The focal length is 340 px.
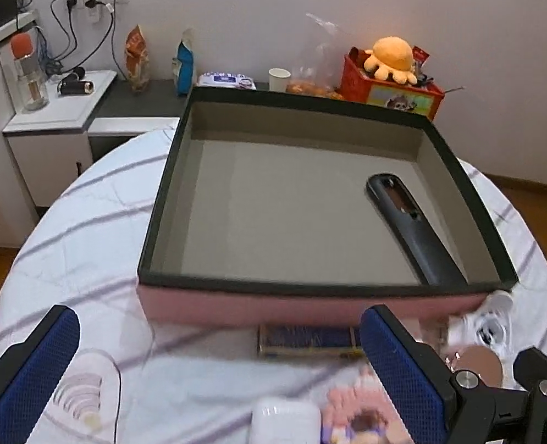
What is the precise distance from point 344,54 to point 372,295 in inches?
44.53

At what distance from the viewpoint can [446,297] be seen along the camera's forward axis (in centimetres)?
20.9

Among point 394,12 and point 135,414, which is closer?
point 135,414

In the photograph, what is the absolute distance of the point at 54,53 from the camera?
0.96m

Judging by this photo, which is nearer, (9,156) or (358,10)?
(9,156)

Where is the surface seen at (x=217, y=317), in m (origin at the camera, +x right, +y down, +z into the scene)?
(-0.035, 0.062, 0.212)

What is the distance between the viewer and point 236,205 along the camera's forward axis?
0.30 meters

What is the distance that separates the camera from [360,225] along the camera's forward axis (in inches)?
12.12

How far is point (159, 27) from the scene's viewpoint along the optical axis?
38.18 inches

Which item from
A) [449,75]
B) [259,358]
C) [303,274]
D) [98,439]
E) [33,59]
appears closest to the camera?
[98,439]

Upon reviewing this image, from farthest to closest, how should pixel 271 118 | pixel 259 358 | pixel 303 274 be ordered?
pixel 271 118 → pixel 303 274 → pixel 259 358

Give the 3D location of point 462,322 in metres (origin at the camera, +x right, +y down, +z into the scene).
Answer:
(0.145, 0.075, 0.219)

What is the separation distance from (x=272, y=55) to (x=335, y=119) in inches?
34.38

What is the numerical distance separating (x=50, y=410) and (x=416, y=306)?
0.25 m

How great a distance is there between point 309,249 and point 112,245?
0.16 m

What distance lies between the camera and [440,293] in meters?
0.21

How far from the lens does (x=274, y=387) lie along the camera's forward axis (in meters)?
0.20

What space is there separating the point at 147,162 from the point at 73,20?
1.02 meters

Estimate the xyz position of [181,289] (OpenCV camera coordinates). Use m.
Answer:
(-0.052, 0.040, 0.188)

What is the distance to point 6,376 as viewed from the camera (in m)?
0.06

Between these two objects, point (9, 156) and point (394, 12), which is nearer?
point (9, 156)

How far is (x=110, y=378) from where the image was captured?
0.597 ft

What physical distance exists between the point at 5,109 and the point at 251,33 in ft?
2.82
